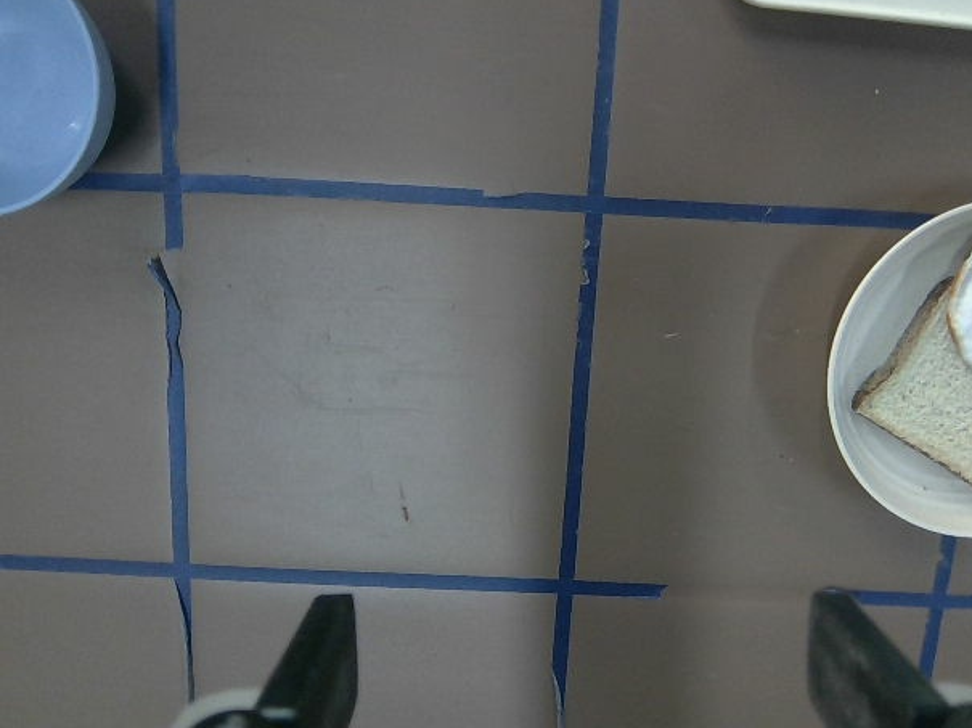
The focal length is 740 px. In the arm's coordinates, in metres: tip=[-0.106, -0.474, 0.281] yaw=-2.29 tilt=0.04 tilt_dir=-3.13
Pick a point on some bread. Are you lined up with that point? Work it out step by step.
Bread: pixel (961, 415)
Where the gripper would land: (530, 374)
Error right in the image ≈ 0.251 m
Error up in the image ≈ -0.029 m
Image right, in the arm's axes = (cos(yaw), sin(yaw)) = (cos(-2.29), sin(-2.29)) = (-0.659, -0.752)
Image up, in the arm's axes = (-sin(yaw), cos(yaw)) = (0.752, -0.659)
Move = error right * image right + error up * image up = 0.251 * (-0.659, -0.752) + (-0.029) * (0.752, -0.659) = (-0.187, -0.170) m
New position = tip + move = (-0.106, -0.474) + (-0.187, -0.170) = (-0.293, -0.644) m
Distance to move = sqrt((-0.187)^2 + (-0.170)^2) = 0.253 m
Lined up (within 0.02 m)? 0.253 >= 0.02, so no
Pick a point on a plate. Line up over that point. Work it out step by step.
Plate: pixel (908, 482)
Where the gripper would land: (530, 374)
Error right in the image ≈ 0.229 m
Error up in the image ≈ -0.073 m
Image right, in the arm's axes = (cos(yaw), sin(yaw)) = (cos(-2.29), sin(-2.29)) = (-0.659, -0.752)
Image up, in the arm's axes = (-sin(yaw), cos(yaw)) = (0.752, -0.659)
Move = error right * image right + error up * image up = 0.229 * (-0.659, -0.752) + (-0.073) * (0.752, -0.659) = (-0.206, -0.124) m
New position = tip + move = (-0.106, -0.474) + (-0.206, -0.124) = (-0.312, -0.598) m
Distance to move = sqrt((-0.206)^2 + (-0.124)^2) = 0.240 m
Lined up to begin with (within 0.02 m)? 0.240 >= 0.02, so no
